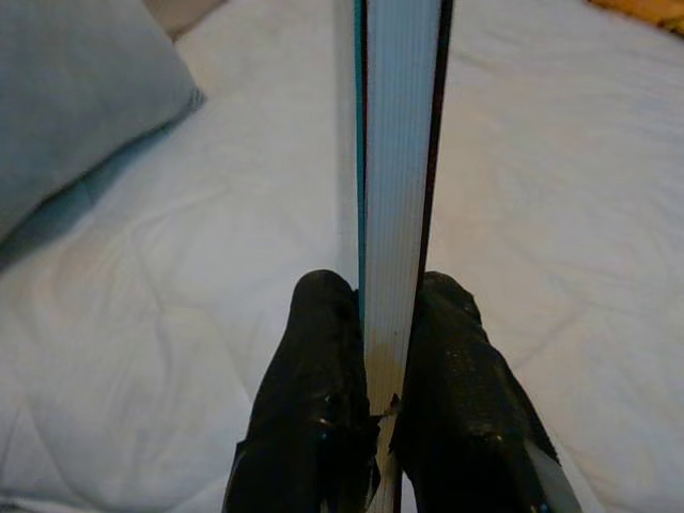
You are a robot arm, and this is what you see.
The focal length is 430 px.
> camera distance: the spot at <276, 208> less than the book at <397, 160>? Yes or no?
no
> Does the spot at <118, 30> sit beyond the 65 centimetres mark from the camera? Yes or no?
no
